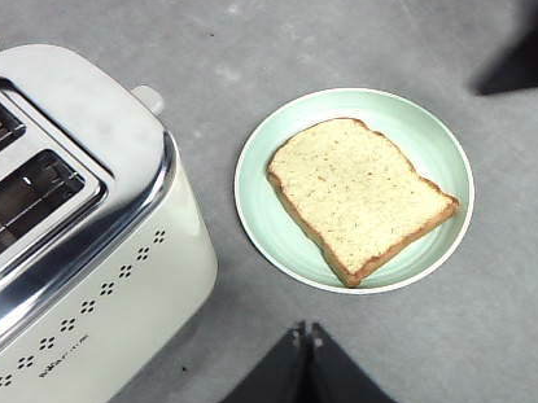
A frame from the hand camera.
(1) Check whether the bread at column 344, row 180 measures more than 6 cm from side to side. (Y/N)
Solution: Y
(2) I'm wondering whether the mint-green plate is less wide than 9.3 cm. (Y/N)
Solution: N
